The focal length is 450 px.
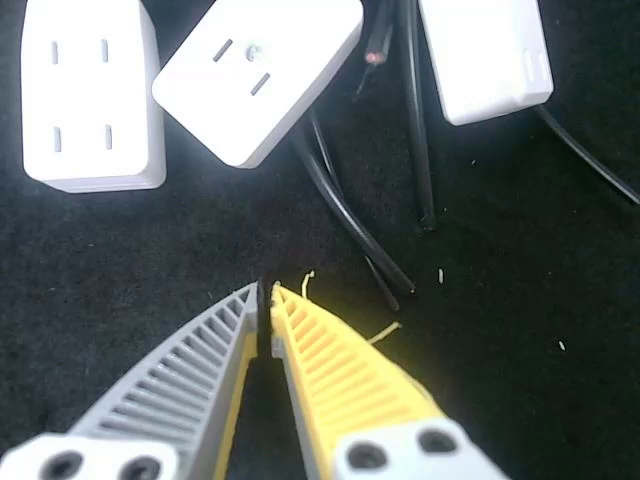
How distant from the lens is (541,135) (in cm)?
14.6

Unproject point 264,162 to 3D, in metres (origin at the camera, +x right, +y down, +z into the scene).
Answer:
(-0.014, -0.023, 0.143)

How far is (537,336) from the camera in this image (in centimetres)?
14.2

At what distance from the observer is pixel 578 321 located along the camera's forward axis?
0.143 meters

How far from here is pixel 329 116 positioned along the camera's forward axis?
5.73 inches

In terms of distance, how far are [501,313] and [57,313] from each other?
13.7 centimetres

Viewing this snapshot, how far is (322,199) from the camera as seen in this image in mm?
144

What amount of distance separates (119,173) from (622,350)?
6.30 inches

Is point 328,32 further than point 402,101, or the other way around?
point 402,101

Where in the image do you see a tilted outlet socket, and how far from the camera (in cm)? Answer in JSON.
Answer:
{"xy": [255, 75], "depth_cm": 12.2}

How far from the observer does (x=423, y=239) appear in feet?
0.470

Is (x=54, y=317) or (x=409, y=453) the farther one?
(x=54, y=317)

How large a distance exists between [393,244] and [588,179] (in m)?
0.066

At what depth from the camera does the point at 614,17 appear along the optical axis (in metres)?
0.150

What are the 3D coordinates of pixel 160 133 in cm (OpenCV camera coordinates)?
(-4.4, -3.0, 13.6)

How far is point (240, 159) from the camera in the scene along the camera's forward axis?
0.121 m

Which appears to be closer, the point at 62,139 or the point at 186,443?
the point at 186,443

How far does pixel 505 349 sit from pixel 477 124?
0.234 feet
